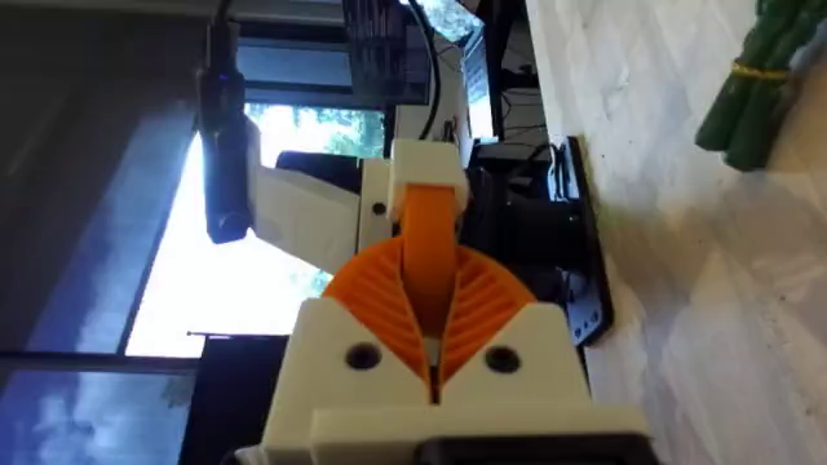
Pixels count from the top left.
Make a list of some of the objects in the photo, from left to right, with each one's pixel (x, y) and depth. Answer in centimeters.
- window: [48, 417]; 214.2 cm
- window: [195, 284]; 239.4 cm
- window: [264, 62]; 306.7 cm
- computer monitor: [389, 60]; 195.4 cm
- green bundle: [746, 116]; 21.1 cm

